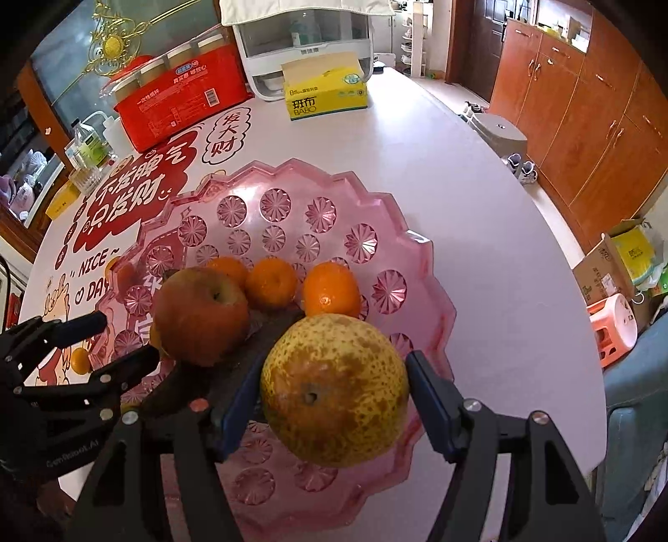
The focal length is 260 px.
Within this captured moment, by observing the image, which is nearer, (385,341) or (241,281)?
(385,341)

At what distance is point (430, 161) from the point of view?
280 mm

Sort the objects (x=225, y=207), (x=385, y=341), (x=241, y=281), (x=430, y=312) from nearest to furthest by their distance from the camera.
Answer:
(x=385, y=341), (x=430, y=312), (x=241, y=281), (x=225, y=207)

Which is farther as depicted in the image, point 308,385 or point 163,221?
point 163,221

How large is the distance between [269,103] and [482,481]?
575 mm

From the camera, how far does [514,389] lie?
0.162 m

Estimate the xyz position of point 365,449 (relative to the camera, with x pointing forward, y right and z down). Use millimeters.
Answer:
(82, 11, 61)

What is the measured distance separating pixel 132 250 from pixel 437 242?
0.286 metres

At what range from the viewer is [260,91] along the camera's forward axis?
1.233ft

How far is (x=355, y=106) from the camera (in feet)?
1.131

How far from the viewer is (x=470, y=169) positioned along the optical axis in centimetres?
27.1

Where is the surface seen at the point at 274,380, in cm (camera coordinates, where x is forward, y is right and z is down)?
(9.1, -2.3, 3.5)

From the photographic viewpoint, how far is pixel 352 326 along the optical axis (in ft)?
0.328

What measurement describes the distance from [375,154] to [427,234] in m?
0.137

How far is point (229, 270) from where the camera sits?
18.6 cm

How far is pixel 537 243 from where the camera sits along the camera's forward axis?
0.218m

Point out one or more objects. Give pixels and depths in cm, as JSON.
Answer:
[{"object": "speckled yellow pear", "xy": [334, 387], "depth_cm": 8.4}, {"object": "pink plastic tray", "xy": [422, 267], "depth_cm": 14.5}, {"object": "reddish apple", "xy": [200, 316], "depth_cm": 12.9}]

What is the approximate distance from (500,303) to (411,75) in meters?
3.133
